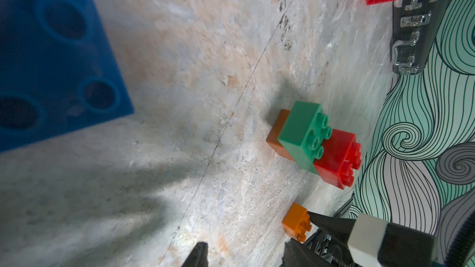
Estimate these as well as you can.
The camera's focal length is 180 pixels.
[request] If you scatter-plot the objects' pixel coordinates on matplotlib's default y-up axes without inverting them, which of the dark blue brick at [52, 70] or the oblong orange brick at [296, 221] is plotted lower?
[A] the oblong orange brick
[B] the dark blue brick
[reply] B
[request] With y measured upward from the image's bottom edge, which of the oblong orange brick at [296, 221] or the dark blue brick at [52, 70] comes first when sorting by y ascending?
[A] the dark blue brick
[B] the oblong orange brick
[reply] B
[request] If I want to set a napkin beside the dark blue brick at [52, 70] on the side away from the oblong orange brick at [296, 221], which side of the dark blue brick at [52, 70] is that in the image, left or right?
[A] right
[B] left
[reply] B
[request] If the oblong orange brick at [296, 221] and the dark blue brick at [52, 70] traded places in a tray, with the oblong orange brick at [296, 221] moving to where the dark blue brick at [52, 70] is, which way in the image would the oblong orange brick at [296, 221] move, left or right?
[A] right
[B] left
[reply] B
